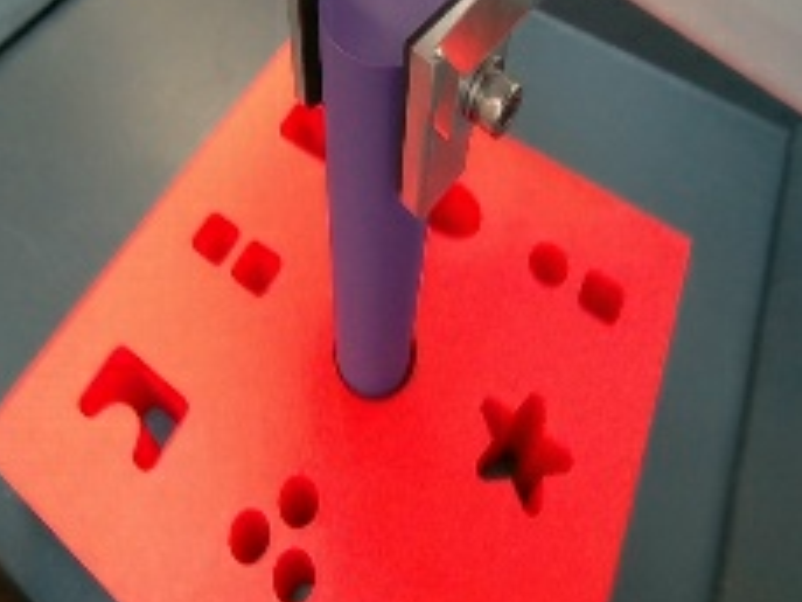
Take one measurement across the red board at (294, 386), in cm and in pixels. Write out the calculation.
Real size ≈ 23.7 cm
Endpoints: (80, 303), (629, 516)
Size in pixels = √((629 - 80)² + (516 - 303)²) = 589 px
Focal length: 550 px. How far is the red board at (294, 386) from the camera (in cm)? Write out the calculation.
Depth = focal length · real size / size in pixels = 550 · 23.7 / 589 = 22.1 cm
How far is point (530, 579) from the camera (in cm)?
19.3
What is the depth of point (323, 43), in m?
0.135
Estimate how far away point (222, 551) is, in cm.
19.8
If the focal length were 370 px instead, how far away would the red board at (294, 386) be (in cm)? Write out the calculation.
Depth = focal length · real size / size in pixels = 370 · 23.7 / 589 = 14.9 cm
